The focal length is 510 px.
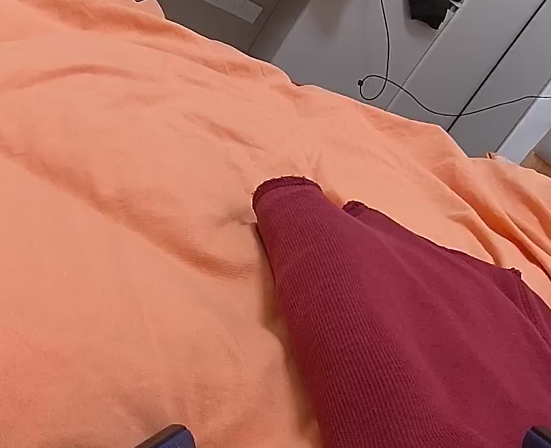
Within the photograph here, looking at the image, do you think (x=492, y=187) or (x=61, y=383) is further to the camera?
(x=492, y=187)

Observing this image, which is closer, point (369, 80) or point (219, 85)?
point (219, 85)

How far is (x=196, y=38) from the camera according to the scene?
21.12 inches

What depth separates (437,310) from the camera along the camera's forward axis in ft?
0.63

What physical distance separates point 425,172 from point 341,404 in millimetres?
407

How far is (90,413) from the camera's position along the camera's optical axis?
0.419 feet

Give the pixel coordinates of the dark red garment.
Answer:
[420,361]

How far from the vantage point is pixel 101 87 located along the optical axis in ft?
1.03

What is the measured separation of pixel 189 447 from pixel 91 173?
151mm

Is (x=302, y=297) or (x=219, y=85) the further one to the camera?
(x=219, y=85)

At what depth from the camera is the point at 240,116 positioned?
39.5 centimetres

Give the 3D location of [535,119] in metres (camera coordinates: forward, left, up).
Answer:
(1.881, -1.036, 0.467)

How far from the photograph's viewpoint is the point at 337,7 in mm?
1649

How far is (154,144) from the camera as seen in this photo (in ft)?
0.95

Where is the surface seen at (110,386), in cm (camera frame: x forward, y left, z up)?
(13.8, 5.0, -4.5)

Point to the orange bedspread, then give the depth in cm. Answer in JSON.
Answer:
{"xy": [34, 198], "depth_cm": 19.9}

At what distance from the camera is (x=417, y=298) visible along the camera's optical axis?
203 millimetres

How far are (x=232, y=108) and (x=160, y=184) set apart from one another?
16.2 cm

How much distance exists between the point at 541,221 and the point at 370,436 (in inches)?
19.82
